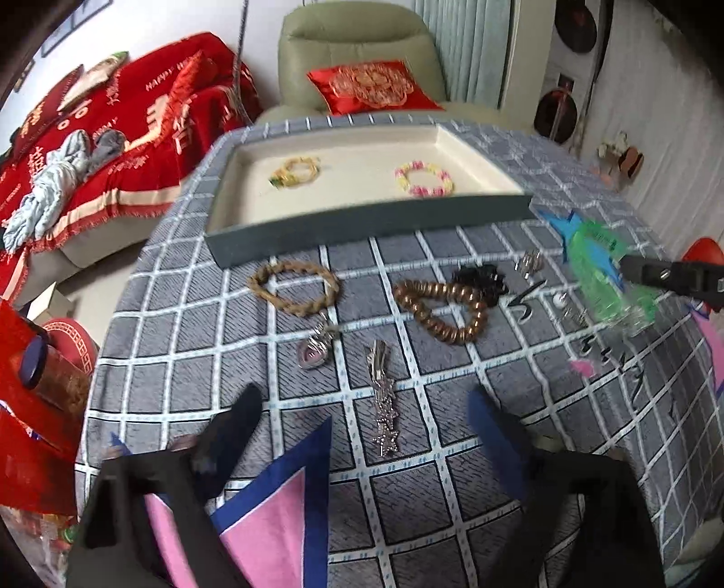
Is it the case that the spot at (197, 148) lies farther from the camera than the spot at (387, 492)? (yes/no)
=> Yes.
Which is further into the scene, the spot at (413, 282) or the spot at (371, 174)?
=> The spot at (371, 174).
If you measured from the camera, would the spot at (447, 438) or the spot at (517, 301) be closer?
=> The spot at (447, 438).
